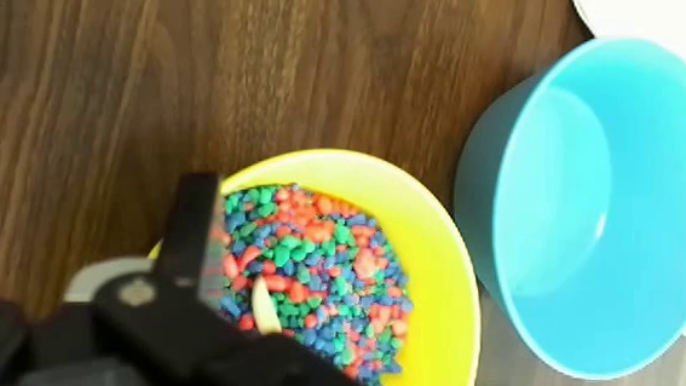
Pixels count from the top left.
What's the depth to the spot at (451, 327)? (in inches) The spot at (451, 327) sits about 16.3 in away.
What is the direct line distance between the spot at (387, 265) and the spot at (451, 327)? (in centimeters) Just about 4.0 cm.
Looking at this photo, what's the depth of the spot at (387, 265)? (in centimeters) Maybe 41.1 cm.
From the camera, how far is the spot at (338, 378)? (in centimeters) Somewhere near 9.4 cm.
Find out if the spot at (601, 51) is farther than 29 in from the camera No
